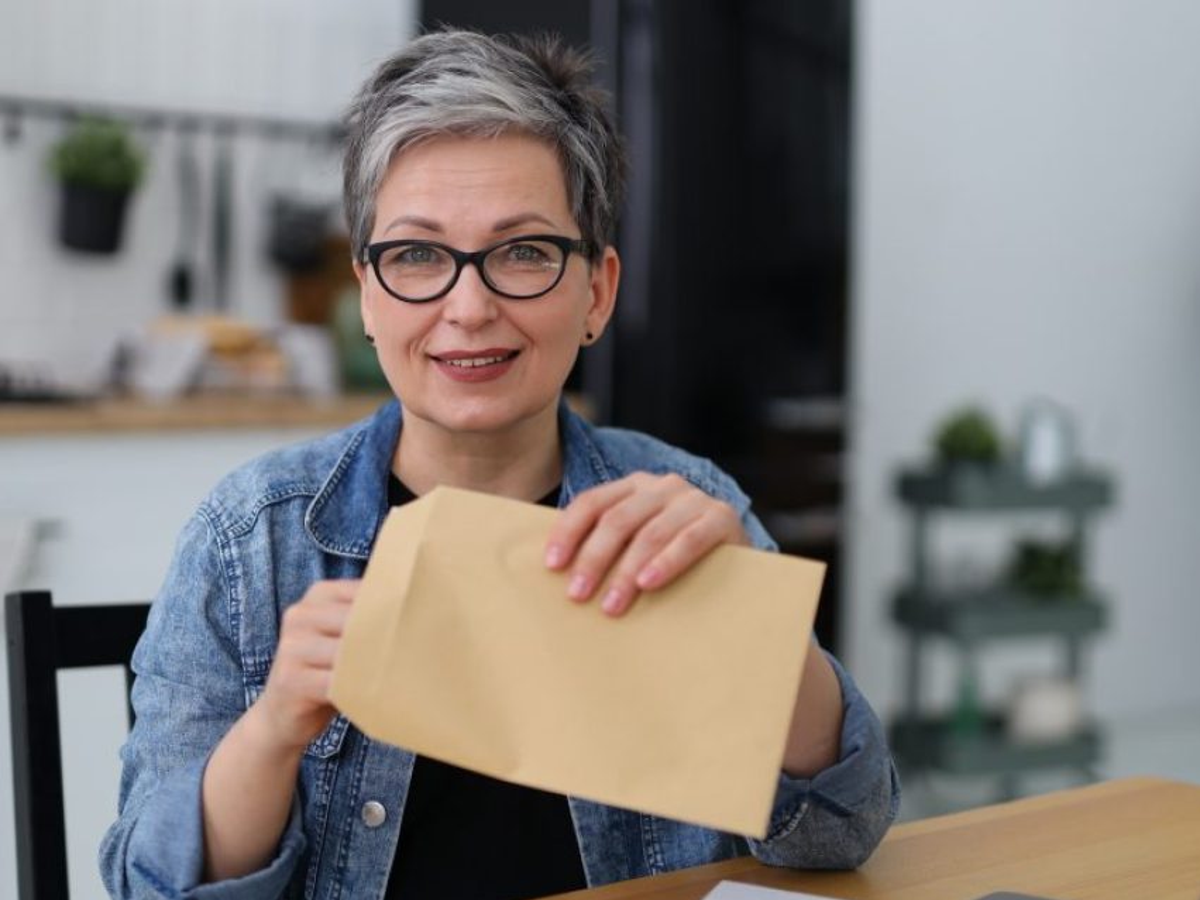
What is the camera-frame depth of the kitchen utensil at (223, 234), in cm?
323.2
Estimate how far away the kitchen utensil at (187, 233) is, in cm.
322.7
